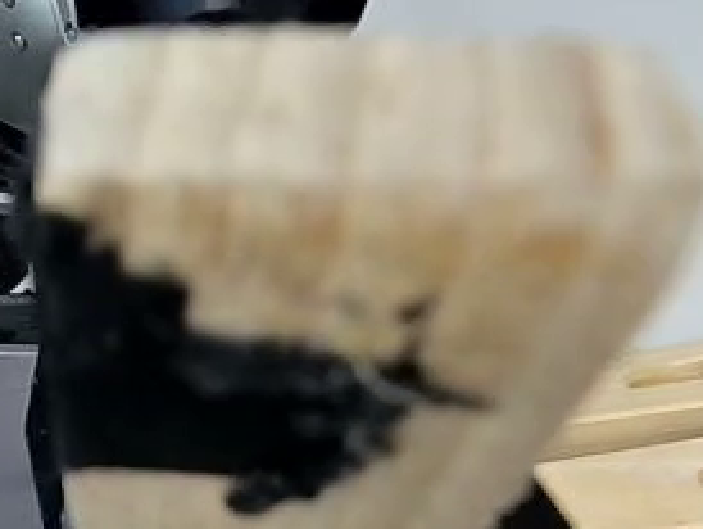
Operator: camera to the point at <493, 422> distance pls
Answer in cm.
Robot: Around 5.5 centimetres
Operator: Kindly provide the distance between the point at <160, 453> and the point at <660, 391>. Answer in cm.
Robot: Around 28.0 centimetres
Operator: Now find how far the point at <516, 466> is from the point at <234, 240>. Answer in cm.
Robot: Around 2.9 centimetres
